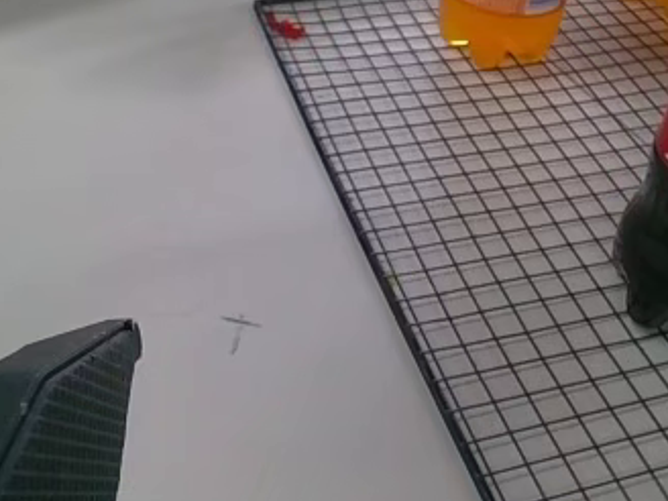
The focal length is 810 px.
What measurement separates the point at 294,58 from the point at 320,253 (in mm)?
142

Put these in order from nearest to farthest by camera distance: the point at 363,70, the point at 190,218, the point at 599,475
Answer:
the point at 599,475, the point at 190,218, the point at 363,70

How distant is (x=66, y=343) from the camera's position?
8.8cm

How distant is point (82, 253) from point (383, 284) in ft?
0.378

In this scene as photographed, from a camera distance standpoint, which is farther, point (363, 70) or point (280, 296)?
point (363, 70)

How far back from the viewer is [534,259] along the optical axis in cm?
32.2

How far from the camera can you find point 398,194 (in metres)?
0.345

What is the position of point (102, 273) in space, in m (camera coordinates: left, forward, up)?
(0.086, 0.299, -0.009)

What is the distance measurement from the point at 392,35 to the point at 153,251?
0.663 feet

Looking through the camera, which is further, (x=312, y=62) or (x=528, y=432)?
(x=312, y=62)

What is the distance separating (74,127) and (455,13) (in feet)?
0.643

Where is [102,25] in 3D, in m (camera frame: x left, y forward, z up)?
(0.120, 0.423, 0.116)

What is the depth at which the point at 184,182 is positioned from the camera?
33.9 cm

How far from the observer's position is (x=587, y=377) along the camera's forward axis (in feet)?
0.916

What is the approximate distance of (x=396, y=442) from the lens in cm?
25.5

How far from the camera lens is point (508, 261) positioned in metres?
0.320

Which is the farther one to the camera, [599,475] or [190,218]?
[190,218]

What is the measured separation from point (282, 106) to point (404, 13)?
118 millimetres

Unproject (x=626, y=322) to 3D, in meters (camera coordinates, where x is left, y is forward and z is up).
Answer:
(-0.110, 0.299, -0.027)

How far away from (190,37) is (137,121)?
75mm

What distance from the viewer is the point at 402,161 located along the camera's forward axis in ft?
1.182

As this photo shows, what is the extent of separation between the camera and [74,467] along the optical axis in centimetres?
7.7

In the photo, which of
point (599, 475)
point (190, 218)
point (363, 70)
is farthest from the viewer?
point (363, 70)
